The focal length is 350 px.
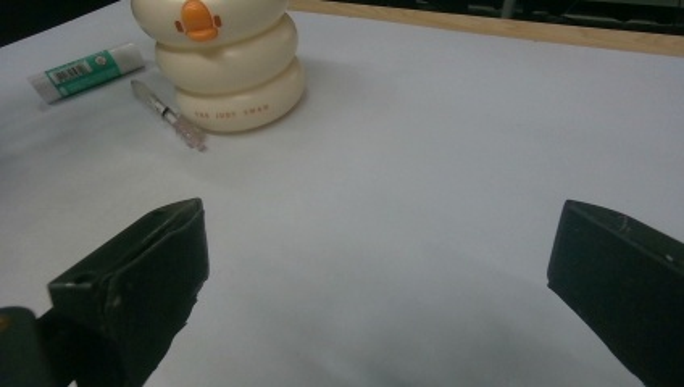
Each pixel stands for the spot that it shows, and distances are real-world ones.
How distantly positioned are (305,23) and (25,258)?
345 mm

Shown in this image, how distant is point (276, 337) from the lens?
0.521 feet

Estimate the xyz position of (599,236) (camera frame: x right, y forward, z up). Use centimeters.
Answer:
(5.3, 7.2, -0.9)

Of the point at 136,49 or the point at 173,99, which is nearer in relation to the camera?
the point at 173,99

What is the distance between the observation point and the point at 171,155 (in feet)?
0.85

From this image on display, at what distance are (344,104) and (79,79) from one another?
10.22 inches

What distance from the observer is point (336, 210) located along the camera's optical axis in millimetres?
207

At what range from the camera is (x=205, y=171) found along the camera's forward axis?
0.796ft

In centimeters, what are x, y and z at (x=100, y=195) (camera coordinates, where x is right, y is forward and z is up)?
(-16.3, 23.6, -0.1)

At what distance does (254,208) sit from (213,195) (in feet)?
0.10

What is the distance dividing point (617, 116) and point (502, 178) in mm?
106

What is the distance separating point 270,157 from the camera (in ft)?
0.81

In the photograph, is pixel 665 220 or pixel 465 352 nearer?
pixel 465 352

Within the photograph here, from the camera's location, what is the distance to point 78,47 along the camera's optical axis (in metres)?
0.43

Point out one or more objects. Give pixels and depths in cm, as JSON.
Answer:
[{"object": "small green-and-white tube", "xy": [84, 73], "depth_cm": 33.3}]

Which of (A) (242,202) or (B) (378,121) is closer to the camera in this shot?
(A) (242,202)

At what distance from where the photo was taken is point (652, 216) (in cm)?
18.2

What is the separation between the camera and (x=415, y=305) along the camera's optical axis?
0.533ft
